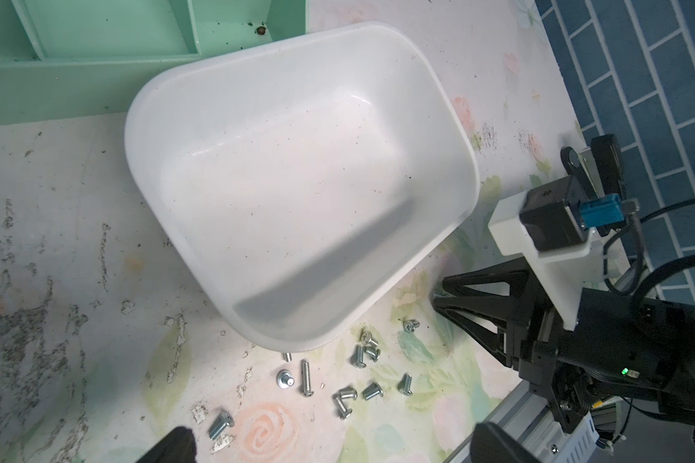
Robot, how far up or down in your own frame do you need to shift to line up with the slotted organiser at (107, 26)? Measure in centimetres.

up: 12.7

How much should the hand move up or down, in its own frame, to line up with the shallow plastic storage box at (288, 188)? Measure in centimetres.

up: 2.9

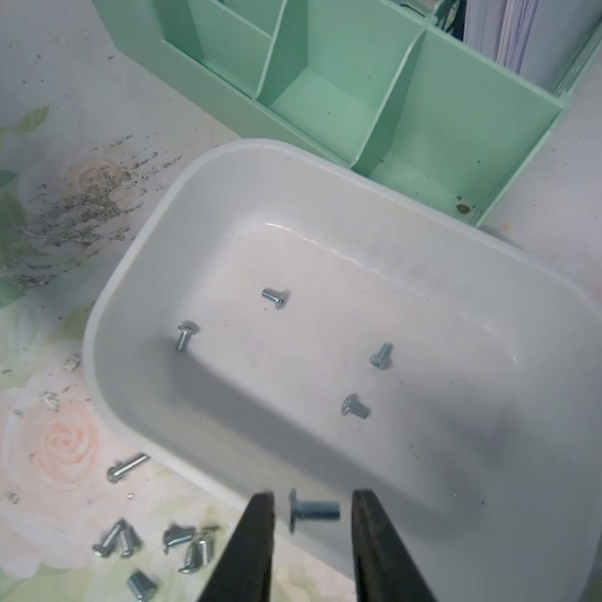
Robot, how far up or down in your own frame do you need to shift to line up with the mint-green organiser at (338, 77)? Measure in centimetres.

up: 11.9

